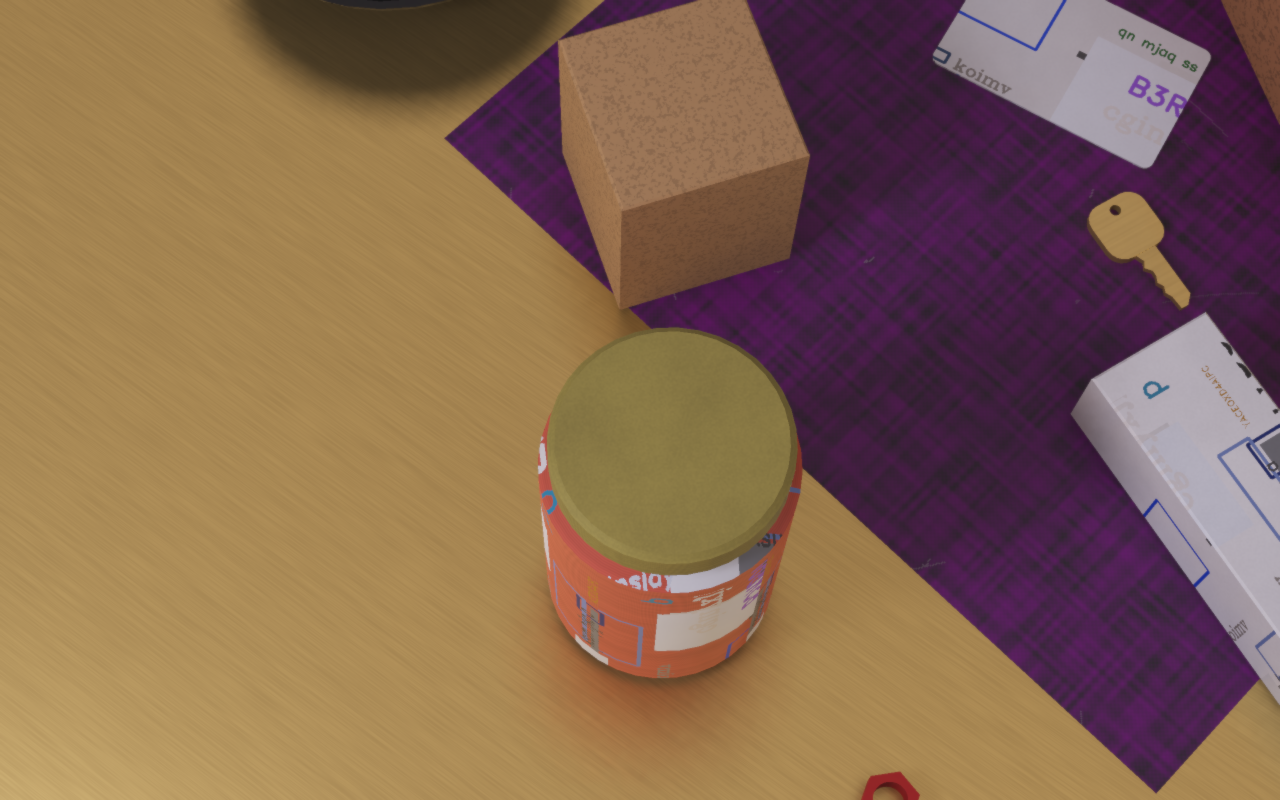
Q: distance between the jar at [667, 499] and the key at [1136, 241]?
Around 24.4 cm, point to point.
Measure how far the card at [1078, 68] and the box at [680, 148] are from each other.
Straight line: 17.9 cm.
How far off is the box at [680, 148] from whoever took this picture?
I'd estimate 63.6 cm.
i need the depth for the key at [1136, 241]
70.9 cm from the camera.
So how far away from us is the jar at [667, 499] in this picture?
Approximately 54.5 cm.
